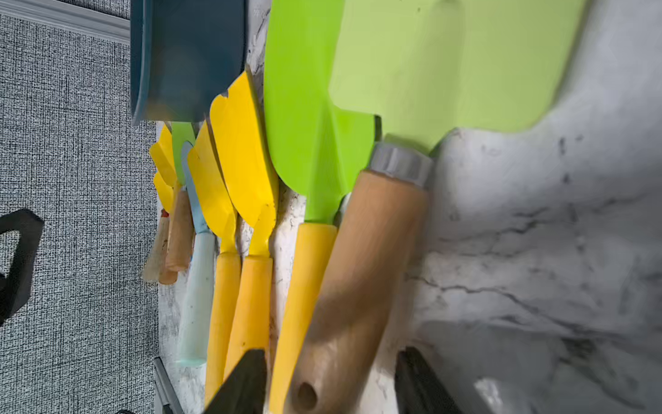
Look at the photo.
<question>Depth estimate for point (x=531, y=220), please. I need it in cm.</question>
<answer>7.2 centimeters</answer>
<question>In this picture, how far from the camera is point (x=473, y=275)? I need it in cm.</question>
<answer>8.4 centimeters</answer>
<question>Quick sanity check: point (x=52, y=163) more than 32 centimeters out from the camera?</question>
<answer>Yes</answer>
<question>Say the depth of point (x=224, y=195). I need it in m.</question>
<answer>0.257 meters</answer>
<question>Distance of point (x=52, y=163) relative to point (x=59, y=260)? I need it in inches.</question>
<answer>7.7 inches</answer>
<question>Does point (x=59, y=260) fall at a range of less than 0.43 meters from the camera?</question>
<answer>No</answer>
